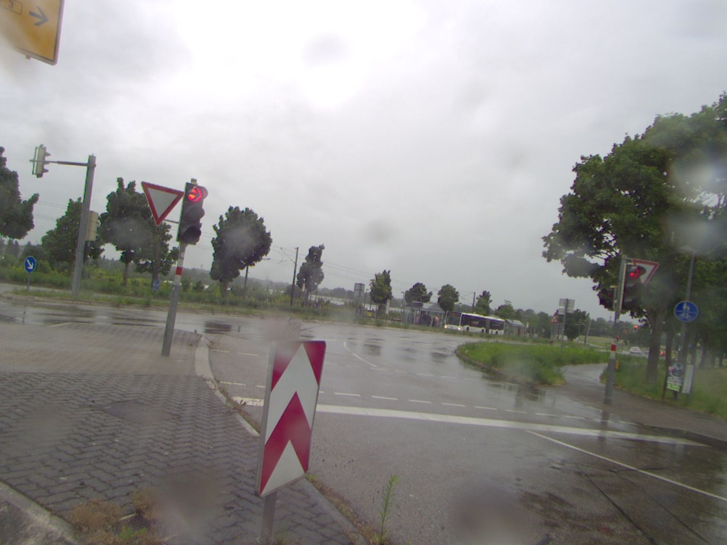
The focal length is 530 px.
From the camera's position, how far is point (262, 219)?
5133cm

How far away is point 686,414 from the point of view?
46.1ft

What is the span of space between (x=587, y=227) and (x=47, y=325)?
17.4m

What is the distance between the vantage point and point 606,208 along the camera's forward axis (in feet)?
63.4

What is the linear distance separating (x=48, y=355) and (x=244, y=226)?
4226 cm

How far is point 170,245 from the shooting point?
6086cm

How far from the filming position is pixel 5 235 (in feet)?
120

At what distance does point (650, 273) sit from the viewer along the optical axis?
46.4ft

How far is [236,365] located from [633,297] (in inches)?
387

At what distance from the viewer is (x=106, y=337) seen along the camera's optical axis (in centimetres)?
1116

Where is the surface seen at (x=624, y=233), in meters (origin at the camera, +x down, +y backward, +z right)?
(-1.21, -17.85, 8.38)

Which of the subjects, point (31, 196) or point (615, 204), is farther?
point (31, 196)

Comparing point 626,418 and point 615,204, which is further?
point 615,204

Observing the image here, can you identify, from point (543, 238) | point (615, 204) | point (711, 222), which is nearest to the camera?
point (711, 222)

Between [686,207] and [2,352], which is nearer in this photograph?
[2,352]

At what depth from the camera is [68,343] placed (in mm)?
9464

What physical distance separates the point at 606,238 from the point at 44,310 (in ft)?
63.0

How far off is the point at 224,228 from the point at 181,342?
3838 cm

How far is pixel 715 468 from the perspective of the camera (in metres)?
7.99

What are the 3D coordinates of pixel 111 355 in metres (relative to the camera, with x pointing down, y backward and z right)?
(1.42, -9.08, -4.51)

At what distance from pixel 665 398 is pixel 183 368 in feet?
48.4

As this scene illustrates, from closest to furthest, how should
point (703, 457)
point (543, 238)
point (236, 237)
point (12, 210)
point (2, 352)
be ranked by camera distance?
point (2, 352)
point (703, 457)
point (543, 238)
point (12, 210)
point (236, 237)

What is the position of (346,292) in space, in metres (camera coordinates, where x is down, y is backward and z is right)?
(0.10, -2.85, -0.10)
